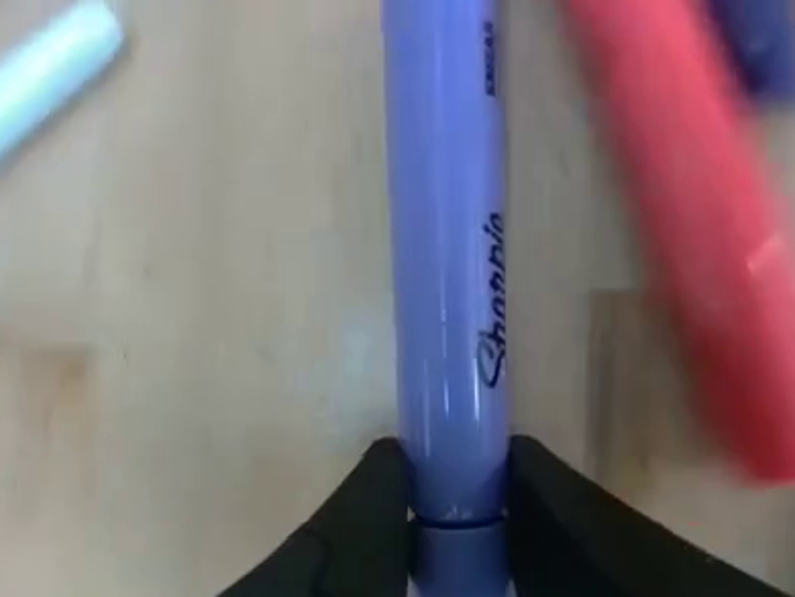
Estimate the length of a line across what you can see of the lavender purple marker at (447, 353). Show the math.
True size: about 1.6 cm
Edge pixels: (397, 355), (505, 351)
Size in the image = sqrt((505 - 397)^2 + (355 - 351)^2) = 108 px
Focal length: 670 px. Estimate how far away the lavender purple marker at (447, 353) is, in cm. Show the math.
Depth = focal length * true size / size in the image = 670 * 1.6 / 108 = 9.9 cm
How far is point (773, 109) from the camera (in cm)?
10.1
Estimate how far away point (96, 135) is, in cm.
11.7
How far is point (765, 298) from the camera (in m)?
0.089
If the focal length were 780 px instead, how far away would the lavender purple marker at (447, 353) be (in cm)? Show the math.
Depth = focal length * true size / size in the image = 780 * 1.6 / 108 = 11.6 cm
